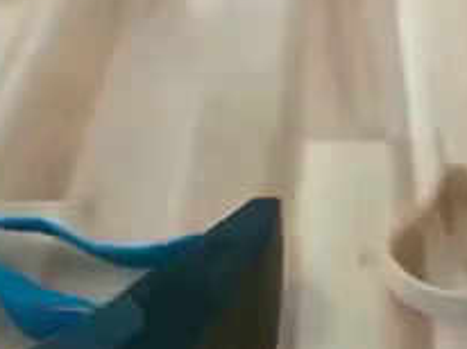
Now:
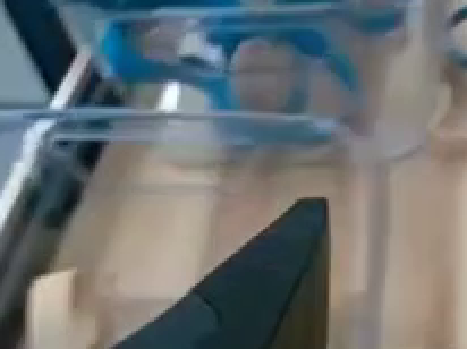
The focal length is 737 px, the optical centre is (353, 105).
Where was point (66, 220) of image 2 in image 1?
out of view
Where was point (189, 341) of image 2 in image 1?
on the gripper
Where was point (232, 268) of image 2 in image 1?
on the gripper
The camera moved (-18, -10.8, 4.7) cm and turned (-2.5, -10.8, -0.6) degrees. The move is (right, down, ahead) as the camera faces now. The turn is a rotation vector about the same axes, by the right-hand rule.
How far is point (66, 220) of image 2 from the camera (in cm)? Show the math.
Same point in image 1: out of view, so can't triangulate
Depth by eye ≈ 34.9 cm
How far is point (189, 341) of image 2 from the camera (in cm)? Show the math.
Same point in image 1: it moves with the camera, so can't triangulate
Depth by eye ≈ 6.3 cm
